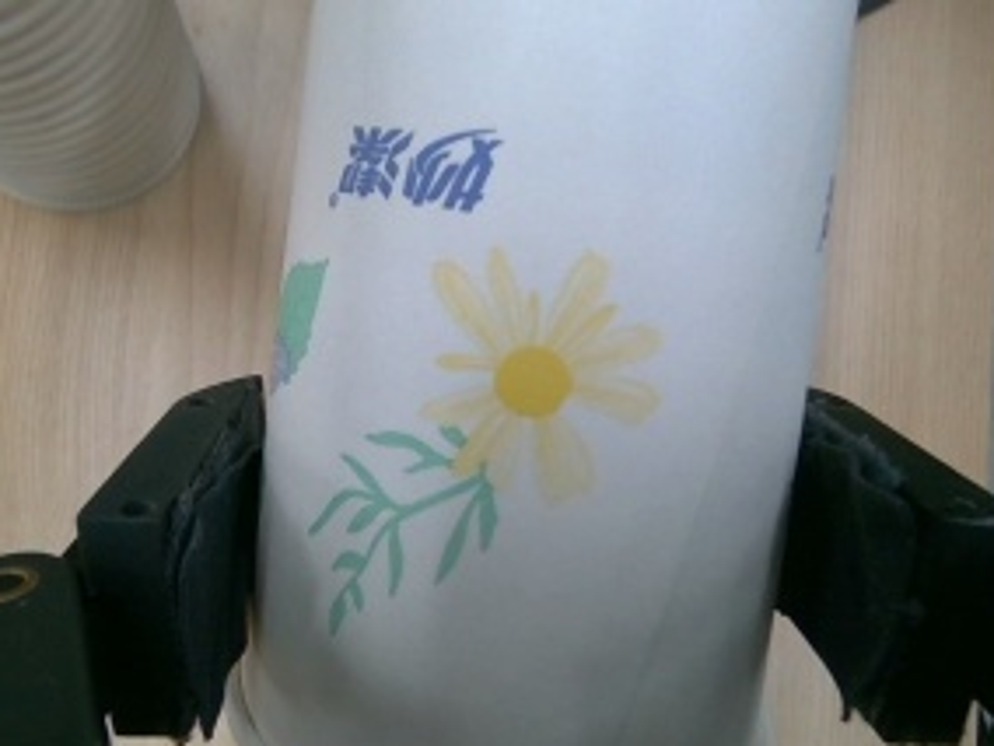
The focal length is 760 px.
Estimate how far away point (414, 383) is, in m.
0.063
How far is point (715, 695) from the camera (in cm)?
7.0
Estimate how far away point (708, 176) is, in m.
0.061
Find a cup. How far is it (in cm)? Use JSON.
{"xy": [537, 404], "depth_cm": 6.2}
